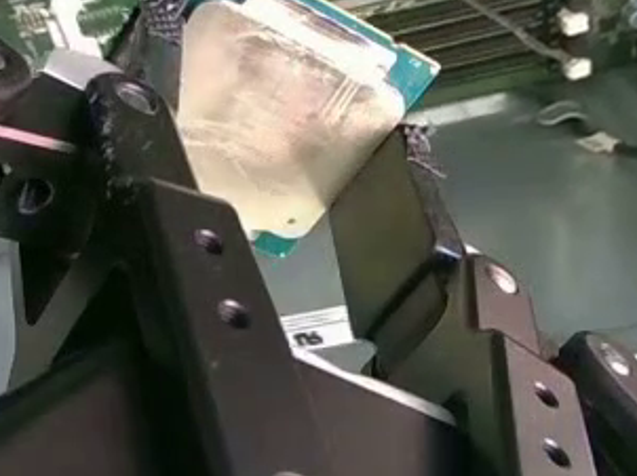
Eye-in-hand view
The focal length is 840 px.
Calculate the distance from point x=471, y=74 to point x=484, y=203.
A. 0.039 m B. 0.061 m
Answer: B
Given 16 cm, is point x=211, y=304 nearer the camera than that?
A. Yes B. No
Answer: A
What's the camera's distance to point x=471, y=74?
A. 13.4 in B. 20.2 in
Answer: A
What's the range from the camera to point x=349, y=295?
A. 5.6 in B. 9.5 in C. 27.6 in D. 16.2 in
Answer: A
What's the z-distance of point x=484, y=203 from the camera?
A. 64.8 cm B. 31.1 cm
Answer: B
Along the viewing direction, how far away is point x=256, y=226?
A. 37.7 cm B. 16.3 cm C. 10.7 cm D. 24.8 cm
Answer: B
